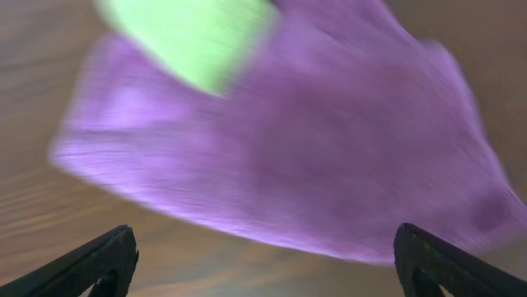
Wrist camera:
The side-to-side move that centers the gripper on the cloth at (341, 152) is 5.5 cm to the right.
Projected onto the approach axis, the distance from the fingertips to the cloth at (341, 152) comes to 9.5 cm.
